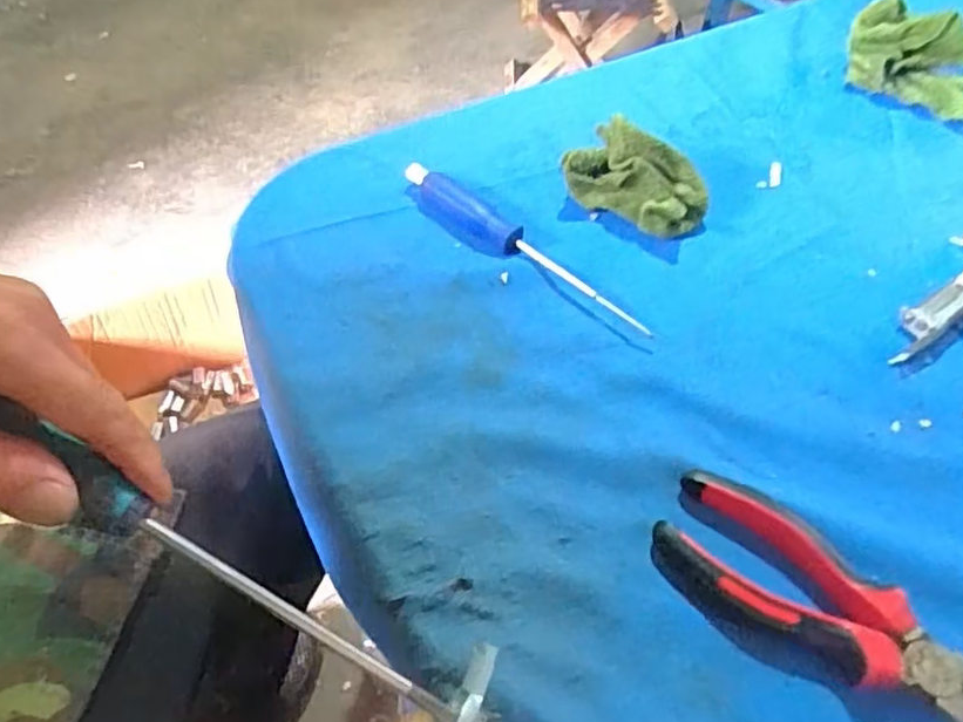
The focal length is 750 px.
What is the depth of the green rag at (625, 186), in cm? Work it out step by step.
Opposite edges: (566, 152), (700, 229)
True size: about 9.9 cm
Size in the image = sqrt((700 - 566)^2 + (229 - 152)^2) = 155 px
Distance = focal length * true size / size in the image = 750 * 9.9 / 155 = 47.9 cm
